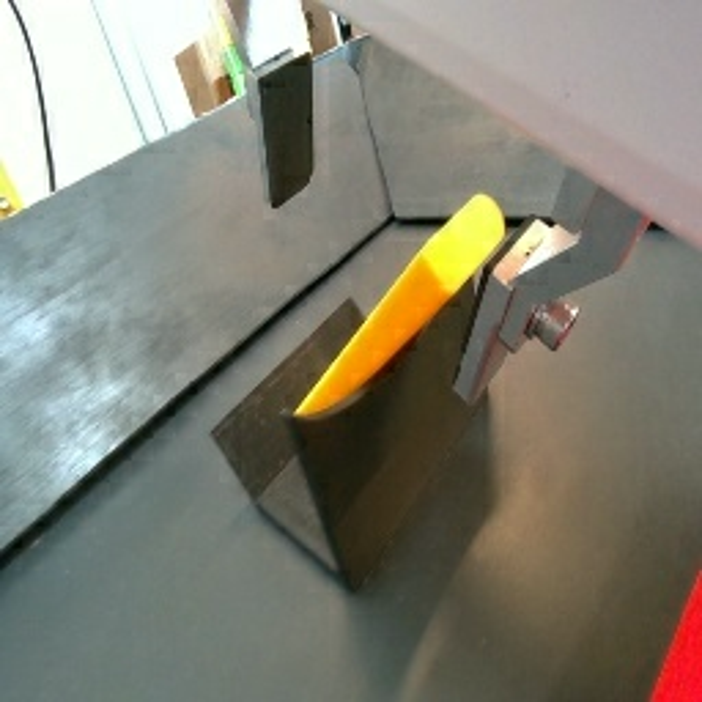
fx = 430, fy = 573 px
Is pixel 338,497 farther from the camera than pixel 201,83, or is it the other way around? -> pixel 201,83
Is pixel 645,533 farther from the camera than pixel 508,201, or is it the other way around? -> pixel 508,201
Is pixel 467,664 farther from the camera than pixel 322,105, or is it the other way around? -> pixel 322,105
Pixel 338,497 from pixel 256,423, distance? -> approx. 9.5 centimetres
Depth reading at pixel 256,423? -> approx. 25.4 centimetres
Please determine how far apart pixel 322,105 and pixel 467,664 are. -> approx. 49.3 centimetres
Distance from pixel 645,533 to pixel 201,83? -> approx. 257.0 centimetres
